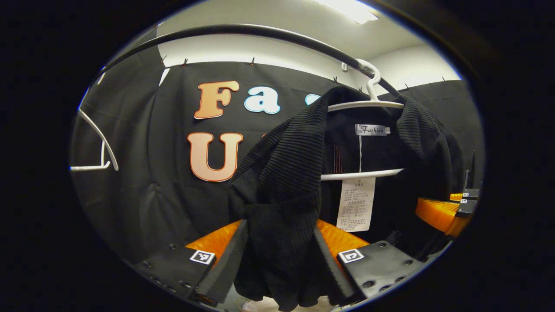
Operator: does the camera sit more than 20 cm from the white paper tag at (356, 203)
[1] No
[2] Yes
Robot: 1
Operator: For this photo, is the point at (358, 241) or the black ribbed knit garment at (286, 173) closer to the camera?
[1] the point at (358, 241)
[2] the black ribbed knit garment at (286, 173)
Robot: 1
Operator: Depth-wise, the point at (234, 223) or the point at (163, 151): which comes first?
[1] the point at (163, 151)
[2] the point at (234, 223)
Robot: 2
